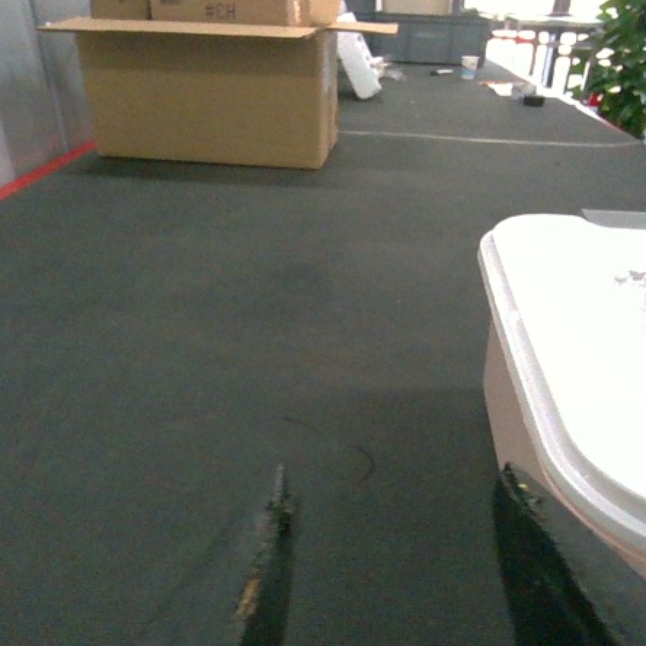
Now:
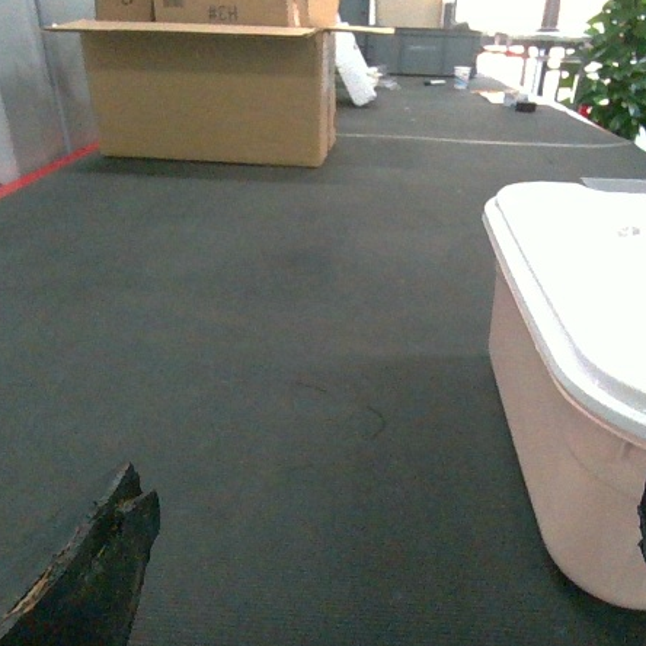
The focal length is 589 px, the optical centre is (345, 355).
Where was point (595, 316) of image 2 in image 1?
[587, 392]
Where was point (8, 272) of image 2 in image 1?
out of view
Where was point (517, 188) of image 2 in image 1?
[514, 223]
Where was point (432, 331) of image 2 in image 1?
[427, 358]
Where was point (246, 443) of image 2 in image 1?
[230, 487]
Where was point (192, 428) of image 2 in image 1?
[176, 469]
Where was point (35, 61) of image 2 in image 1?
[30, 60]
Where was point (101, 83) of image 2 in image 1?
[96, 83]
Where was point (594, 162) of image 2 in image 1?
[601, 164]
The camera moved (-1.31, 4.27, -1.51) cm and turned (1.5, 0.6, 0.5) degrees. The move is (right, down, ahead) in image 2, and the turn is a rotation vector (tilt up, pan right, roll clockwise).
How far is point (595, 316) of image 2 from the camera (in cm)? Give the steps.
Same point in image 1: (587, 392)
Lens distortion: small
With the camera's turn undone = (587, 392) rotated by (-1.5, -0.6, -0.5) degrees = (581, 405)
Parallax in y = 405 − 316 = 89 px
Pixels from centre = 405 − 355 = 50 px
Depth = (focal length × move down − pixels from centre × move ahead) / parallax = (589 × 4.27 − 50 × (-1.51)) / 89 = (2515.03 − (-75.5)) / 89 = 2590.53 / 89 = 29.1 cm
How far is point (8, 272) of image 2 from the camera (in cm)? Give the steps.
Same point in image 1: out of view, so can't triangulate
Depth by eye ≈ 70.8 cm
